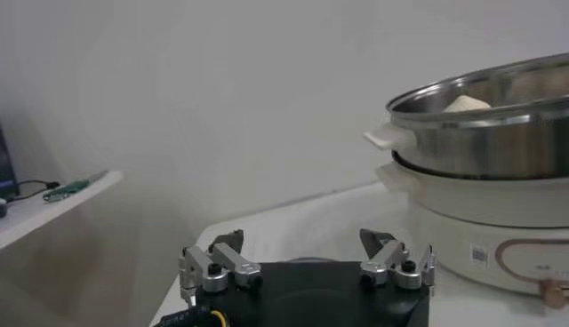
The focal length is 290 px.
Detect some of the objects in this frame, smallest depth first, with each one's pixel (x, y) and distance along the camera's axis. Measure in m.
stainless steel steamer pot: [524, 134], 0.265 m
white electric cooker: [511, 235], 0.306 m
white food piece: [464, 102], 0.433 m
black monitor: [8, 184], 0.635 m

